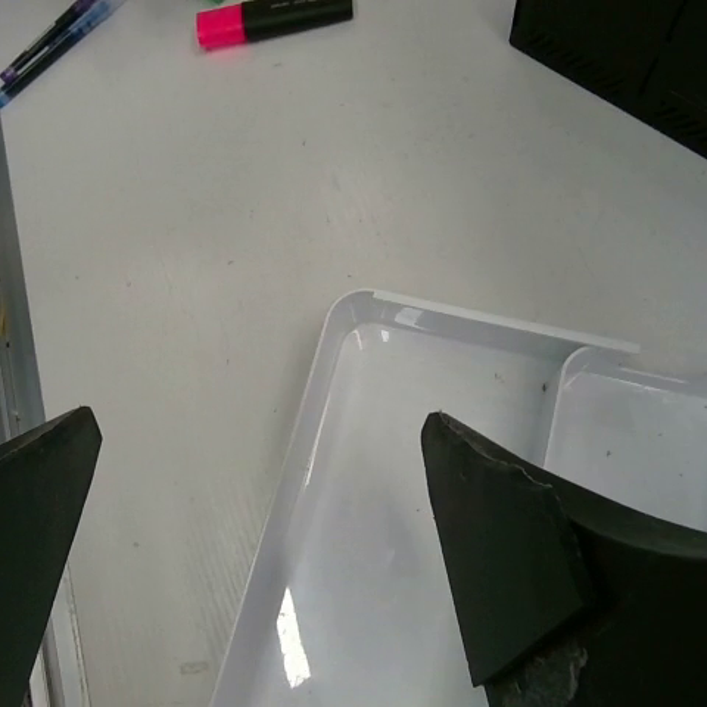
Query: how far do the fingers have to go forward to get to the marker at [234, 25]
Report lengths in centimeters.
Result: Approximately 33 centimetres
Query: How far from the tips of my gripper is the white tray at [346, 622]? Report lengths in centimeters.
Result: Approximately 16 centimetres
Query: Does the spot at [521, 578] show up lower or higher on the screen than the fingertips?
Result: Lower
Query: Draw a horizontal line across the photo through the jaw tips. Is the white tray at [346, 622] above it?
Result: No
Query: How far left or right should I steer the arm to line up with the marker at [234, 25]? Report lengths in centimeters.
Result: Left by 3 centimetres
